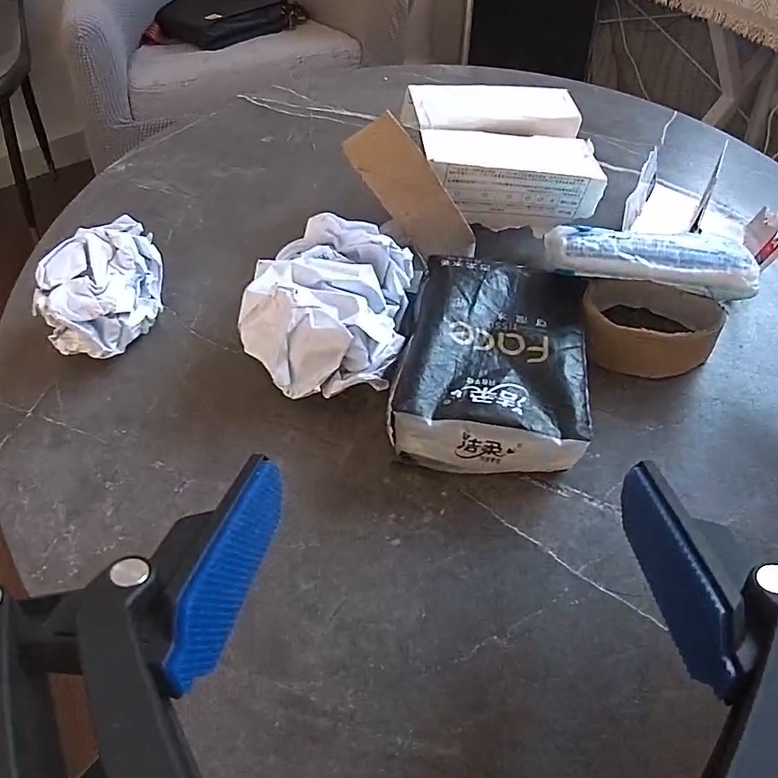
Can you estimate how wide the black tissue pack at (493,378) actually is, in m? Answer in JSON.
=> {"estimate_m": 0.055}
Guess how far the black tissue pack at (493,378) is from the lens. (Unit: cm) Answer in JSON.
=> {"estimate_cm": 14.8}
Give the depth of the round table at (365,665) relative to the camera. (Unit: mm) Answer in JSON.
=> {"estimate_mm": 109}
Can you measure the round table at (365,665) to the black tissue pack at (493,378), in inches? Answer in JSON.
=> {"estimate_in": 3.3}
